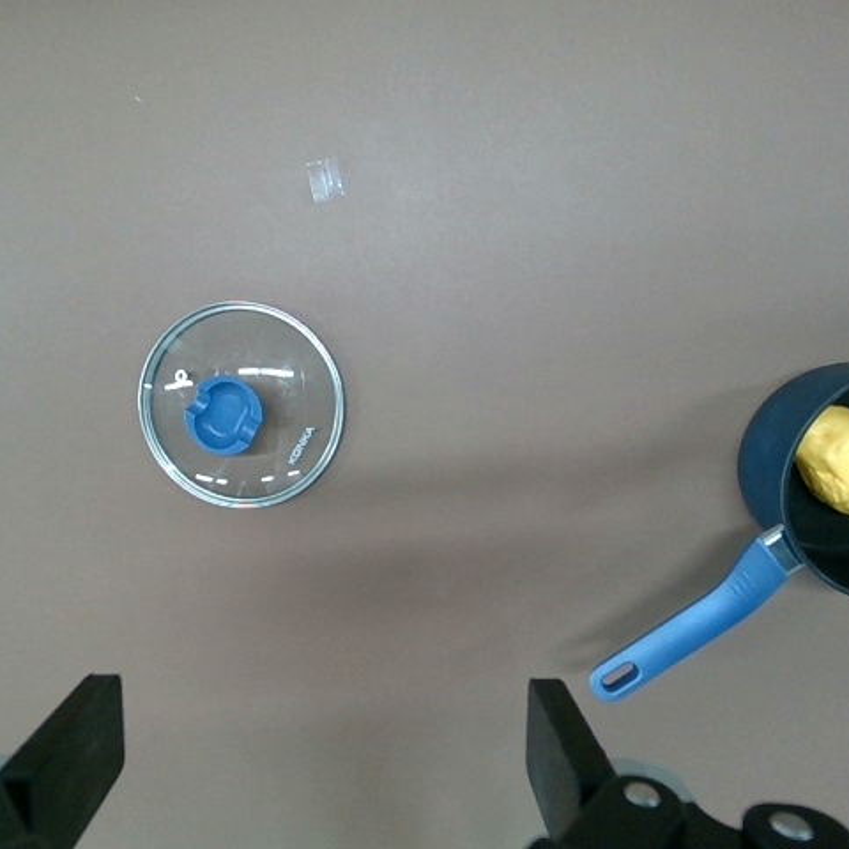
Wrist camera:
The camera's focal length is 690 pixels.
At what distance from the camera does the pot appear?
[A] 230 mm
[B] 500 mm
[B] 500 mm
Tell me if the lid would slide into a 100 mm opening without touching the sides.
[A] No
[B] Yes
[A] No
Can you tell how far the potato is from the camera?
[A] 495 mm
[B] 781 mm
[A] 495 mm
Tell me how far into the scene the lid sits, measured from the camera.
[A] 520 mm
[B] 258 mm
[A] 520 mm
